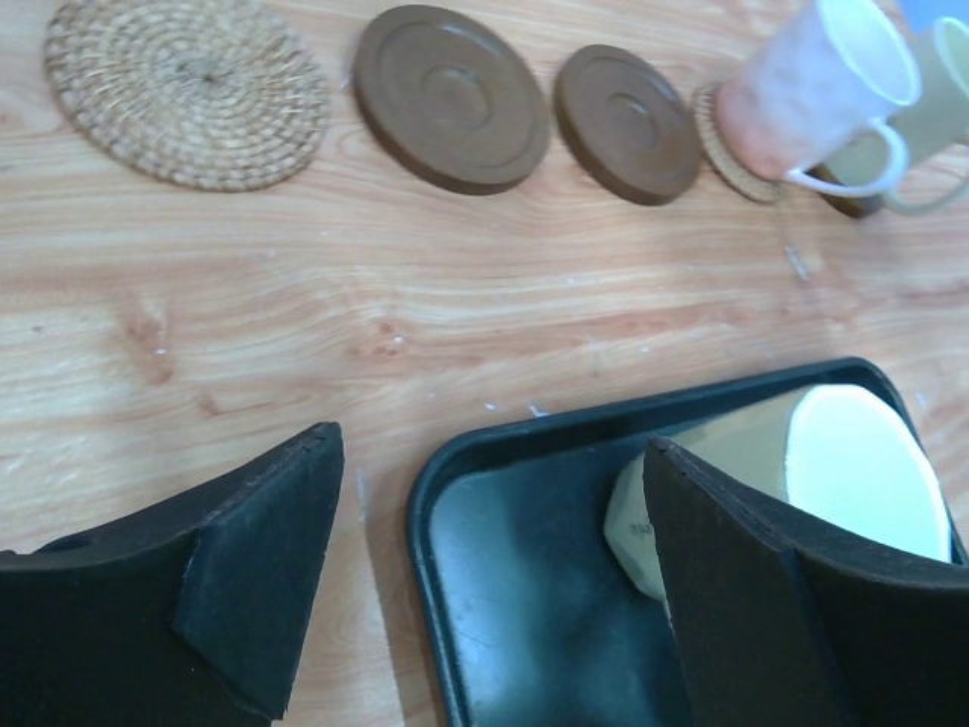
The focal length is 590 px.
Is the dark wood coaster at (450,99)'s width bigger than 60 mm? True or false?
true

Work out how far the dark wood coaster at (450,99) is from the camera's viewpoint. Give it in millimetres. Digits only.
305

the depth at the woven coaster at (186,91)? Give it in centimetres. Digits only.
24.5

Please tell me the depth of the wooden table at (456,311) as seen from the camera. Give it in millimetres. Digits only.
278

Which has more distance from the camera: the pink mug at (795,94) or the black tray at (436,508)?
pink mug

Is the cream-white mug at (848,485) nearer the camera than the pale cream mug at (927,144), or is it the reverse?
cream-white mug

